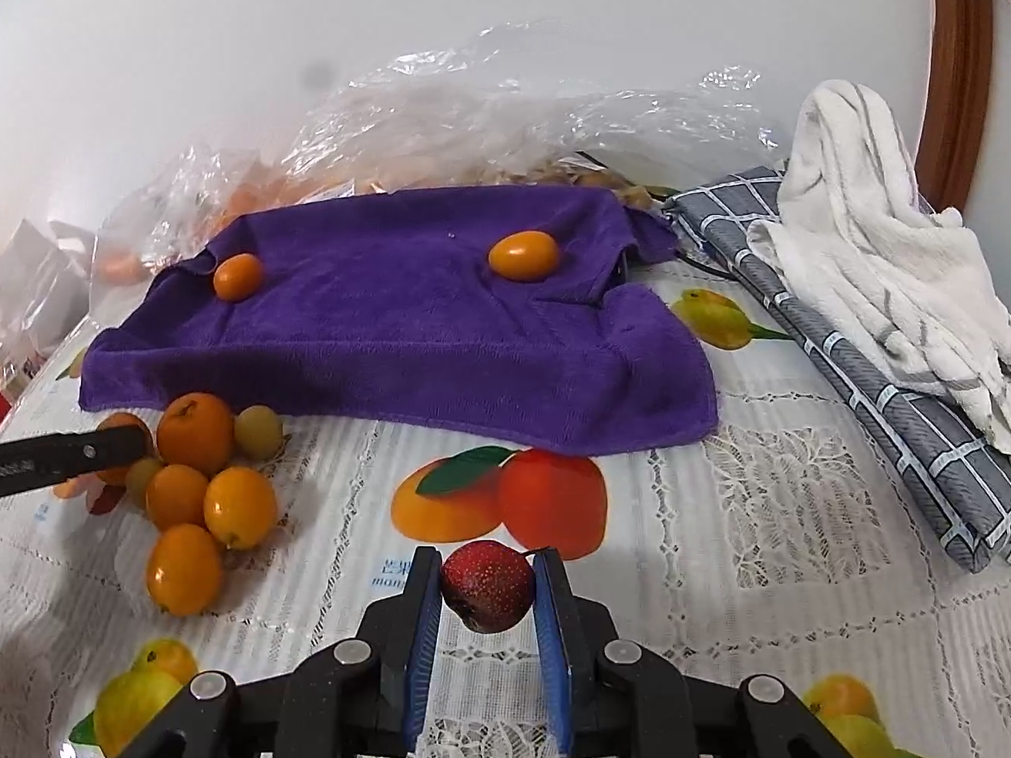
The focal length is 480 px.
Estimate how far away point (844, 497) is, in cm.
16.1
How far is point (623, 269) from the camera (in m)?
0.241
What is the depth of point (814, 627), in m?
0.129
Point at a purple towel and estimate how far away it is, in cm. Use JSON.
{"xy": [381, 312], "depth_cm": 27.4}
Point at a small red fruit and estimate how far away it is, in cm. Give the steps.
Position in the image: (487, 579)
Edge pixels: (458, 549), (520, 620)
Size in the image = sqrt((520 - 458)**2 + (620 - 549)**2) = 94 px
Actual size ~ 2.2 cm
Distance = focal length * actual size / size in the image = 480 * 2.2 / 94 = 11.2 cm
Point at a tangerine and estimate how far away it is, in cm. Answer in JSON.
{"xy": [196, 427], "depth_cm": 18.6}
